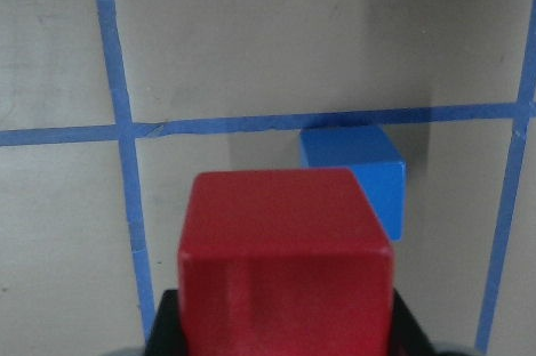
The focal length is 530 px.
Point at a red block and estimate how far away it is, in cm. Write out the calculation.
Location: (286, 259)
Opposite edges: (180, 284), (391, 284)
Apparent size = 391 - 180 = 211 px
Physical size ≈ 5.0 cm
Depth = focal length * physical size / apparent size = 530 * 5.0 / 211 = 12.6 cm
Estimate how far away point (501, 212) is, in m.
0.34
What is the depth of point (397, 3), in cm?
28.9
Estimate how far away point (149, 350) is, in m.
0.12
